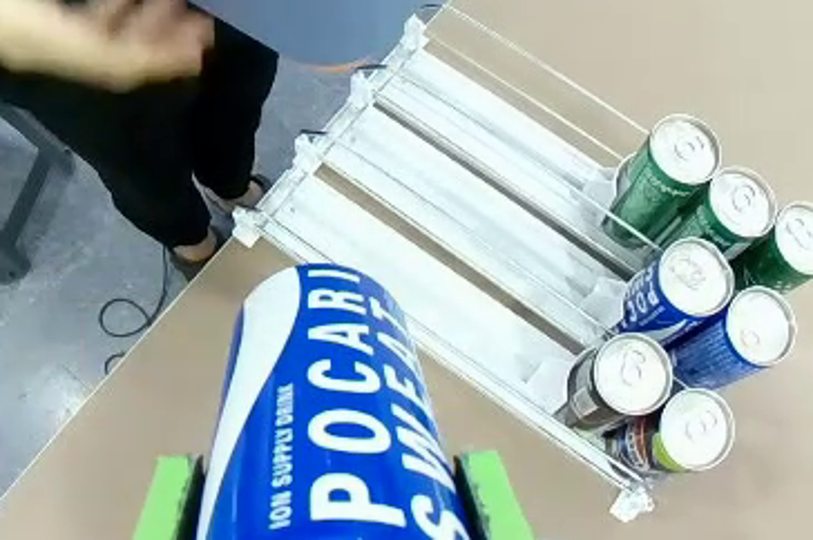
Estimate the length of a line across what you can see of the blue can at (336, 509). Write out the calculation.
Physical span ≈ 4.5 cm
Edges: (201, 504), (463, 515)
Apparent span = √((463 - 201)² + (515 - 504)²) = 262 px
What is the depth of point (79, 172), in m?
1.64
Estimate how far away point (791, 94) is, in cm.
67.7
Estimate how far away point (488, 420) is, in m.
0.58
